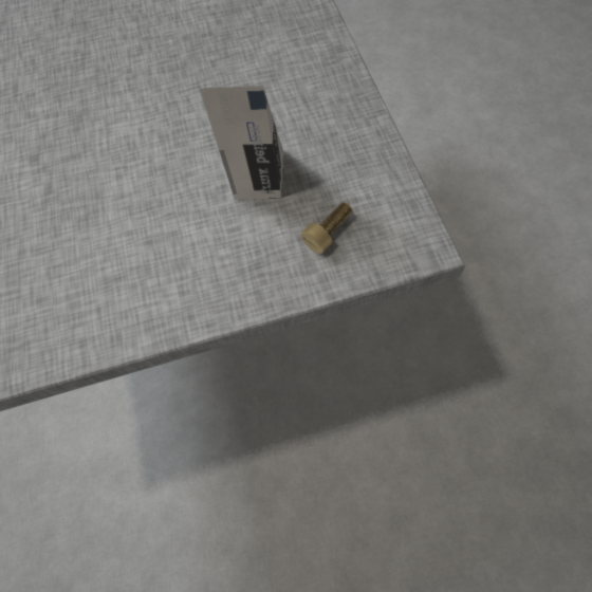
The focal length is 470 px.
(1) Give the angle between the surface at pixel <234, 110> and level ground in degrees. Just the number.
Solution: 90
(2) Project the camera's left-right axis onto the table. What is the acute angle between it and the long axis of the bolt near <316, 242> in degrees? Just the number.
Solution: 47
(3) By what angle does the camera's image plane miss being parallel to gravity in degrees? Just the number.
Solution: 66
